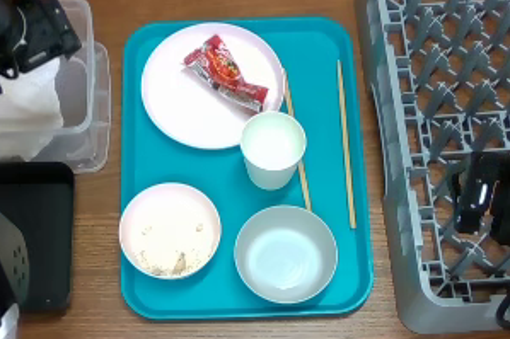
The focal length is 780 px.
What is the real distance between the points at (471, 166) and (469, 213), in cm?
3.8
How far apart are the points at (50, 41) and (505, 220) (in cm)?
46.9
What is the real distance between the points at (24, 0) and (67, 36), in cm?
5.4
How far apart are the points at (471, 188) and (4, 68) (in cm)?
46.7
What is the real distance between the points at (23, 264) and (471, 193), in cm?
36.4
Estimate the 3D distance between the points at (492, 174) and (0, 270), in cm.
38.5
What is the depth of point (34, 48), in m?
0.781
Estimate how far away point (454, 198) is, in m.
0.659
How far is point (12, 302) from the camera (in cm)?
61.8
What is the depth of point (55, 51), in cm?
79.5
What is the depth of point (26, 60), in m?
0.784
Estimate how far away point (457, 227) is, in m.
0.626
